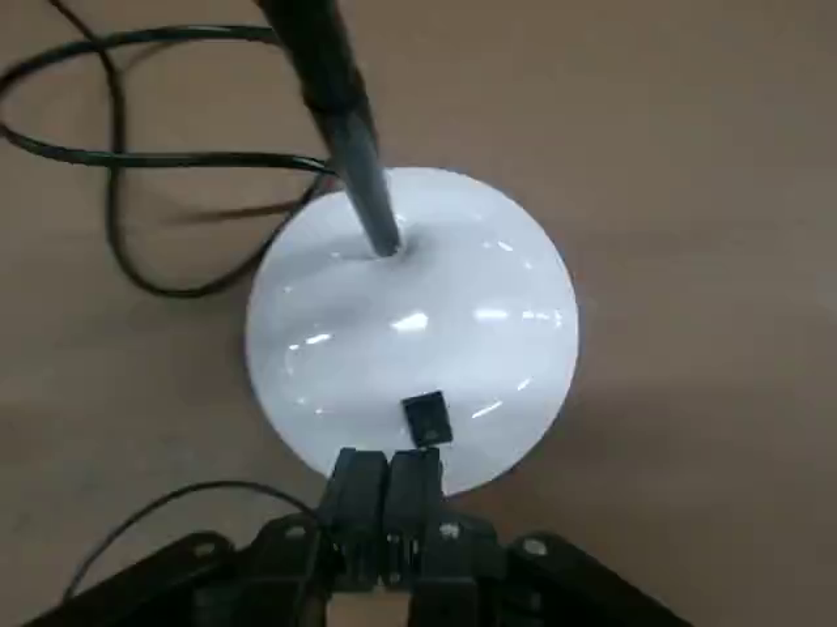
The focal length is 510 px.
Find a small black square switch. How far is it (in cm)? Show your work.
Position in the image: (425, 418)
Edge pixels: (409, 425), (448, 415)
Size in the image = √((448 - 409)² + (425 - 415)²) = 40 px
Real size ≈ 1.5 cm
Distance from the camera = focal length × real size / size in the image = 510 × 1.5 / 40 = 19.1 cm
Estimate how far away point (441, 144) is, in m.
0.228
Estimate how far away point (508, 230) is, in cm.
21.4
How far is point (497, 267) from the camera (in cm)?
21.2
